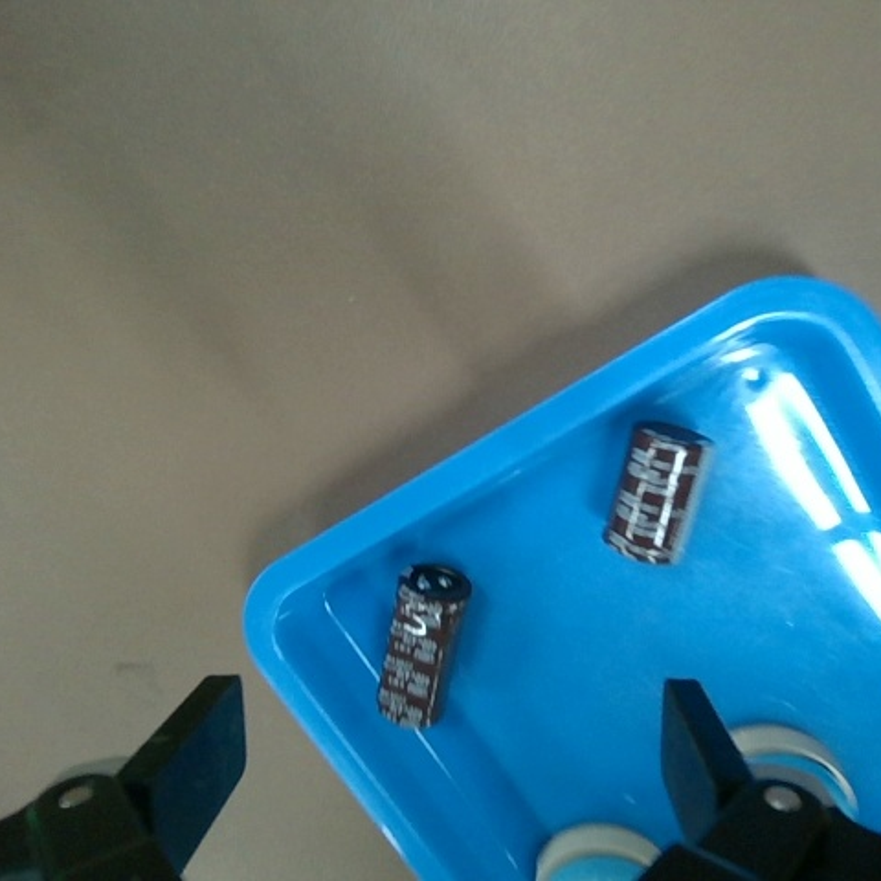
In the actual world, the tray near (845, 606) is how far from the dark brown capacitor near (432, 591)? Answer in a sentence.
A string stretched from the tray near (845, 606) to the dark brown capacitor near (432, 591) would measure 0.162 m.

